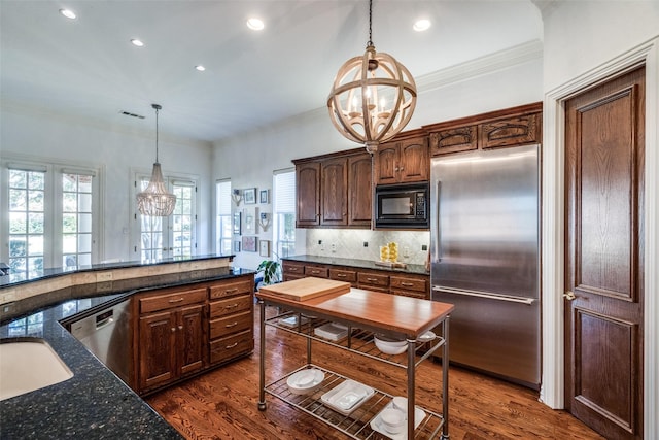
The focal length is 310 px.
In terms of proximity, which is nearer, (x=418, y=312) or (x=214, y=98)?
(x=418, y=312)

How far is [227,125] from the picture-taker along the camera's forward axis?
5.69 metres

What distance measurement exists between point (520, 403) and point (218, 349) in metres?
2.70

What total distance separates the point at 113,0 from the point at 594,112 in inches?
148

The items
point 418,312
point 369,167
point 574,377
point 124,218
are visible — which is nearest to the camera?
point 418,312

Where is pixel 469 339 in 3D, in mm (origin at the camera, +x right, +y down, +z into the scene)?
(1357, 1162, 2996)

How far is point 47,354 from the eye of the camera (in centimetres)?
129

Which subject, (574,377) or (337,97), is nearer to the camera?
(337,97)

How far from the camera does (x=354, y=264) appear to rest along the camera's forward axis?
400 centimetres

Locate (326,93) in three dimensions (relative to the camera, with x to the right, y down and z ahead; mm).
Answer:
(-36, -1765, 4293)

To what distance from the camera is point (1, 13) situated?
2.59m

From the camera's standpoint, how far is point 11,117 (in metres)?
4.48

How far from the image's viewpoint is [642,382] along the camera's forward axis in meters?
1.90

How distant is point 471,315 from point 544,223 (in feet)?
3.54

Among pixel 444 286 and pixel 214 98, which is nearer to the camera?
pixel 444 286

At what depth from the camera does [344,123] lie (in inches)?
74.3

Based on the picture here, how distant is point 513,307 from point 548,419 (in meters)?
0.84

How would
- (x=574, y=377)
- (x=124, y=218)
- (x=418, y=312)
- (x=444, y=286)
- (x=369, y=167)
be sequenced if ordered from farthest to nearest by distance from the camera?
(x=124, y=218) → (x=369, y=167) → (x=444, y=286) → (x=574, y=377) → (x=418, y=312)

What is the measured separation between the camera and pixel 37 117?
471 centimetres

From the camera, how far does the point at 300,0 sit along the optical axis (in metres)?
2.46

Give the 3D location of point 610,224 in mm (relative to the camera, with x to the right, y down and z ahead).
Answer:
(1920, 28, 2107)

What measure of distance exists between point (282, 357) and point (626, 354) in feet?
9.39

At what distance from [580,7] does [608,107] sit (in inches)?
31.5
